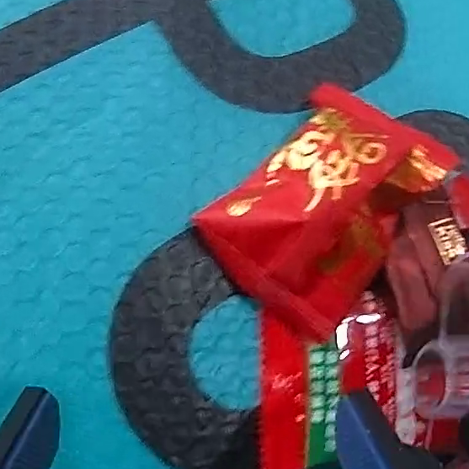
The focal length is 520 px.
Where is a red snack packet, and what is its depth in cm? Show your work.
Position in the image: (301, 235)
Edges: (265, 161), (387, 250)
Apparent size = √((387 − 265)² + (250 − 161)²) = 151 px
True size ≈ 4.4 cm
Depth = focal length × true size / apparent size = 520 × 4.4 / 151 = 15.2 cm
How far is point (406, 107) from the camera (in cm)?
17.1
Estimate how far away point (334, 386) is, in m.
0.14
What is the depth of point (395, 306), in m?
0.14
